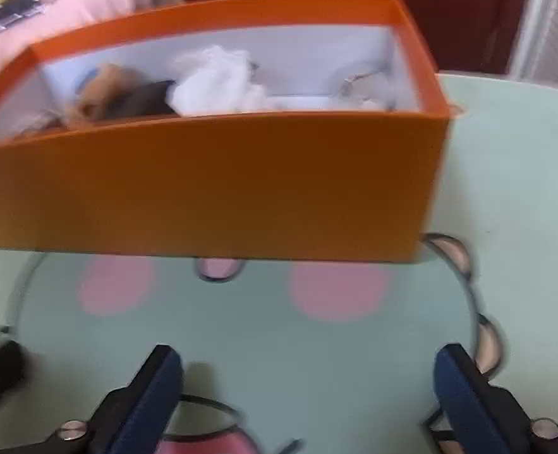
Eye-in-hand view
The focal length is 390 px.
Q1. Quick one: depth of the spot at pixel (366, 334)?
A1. 5.1 in

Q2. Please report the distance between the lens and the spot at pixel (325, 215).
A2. 5.1 in

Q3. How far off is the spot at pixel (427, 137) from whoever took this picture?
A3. 4.0 in

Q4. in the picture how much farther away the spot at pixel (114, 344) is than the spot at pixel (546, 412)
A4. 1.4 in

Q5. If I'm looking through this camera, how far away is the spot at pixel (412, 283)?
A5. 5.5 in

